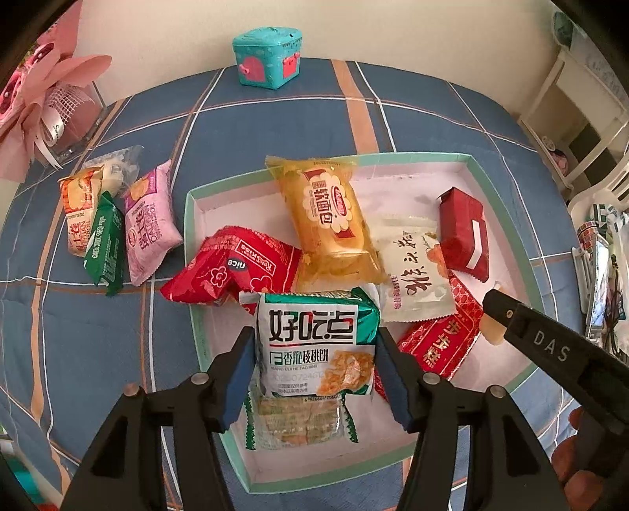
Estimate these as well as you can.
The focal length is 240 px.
Looking at the green biscuit packet near 315,341, how wide is it (centimetres)? Roughly is fine.
It measures about 6 cm.
Quick one: depth of the green biscuit packet near 315,341 (centimetres)? Roughly is fine.
I'd say 11 cm.
